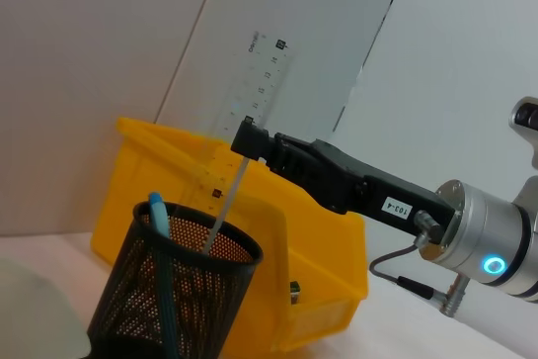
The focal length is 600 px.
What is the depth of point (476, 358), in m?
0.70
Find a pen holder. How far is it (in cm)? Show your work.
Location: (178, 298)
Opposite edges: (106, 285), (228, 332)
Size in the image = sqrt((228 - 106)^2 + (332 - 285)^2) = 131 px
Physical size ≈ 7.7 cm
Depth = focal length * physical size / size in the image = 600 * 7.7 / 131 = 35.3 cm
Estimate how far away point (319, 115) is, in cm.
88.7
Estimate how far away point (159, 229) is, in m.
0.34
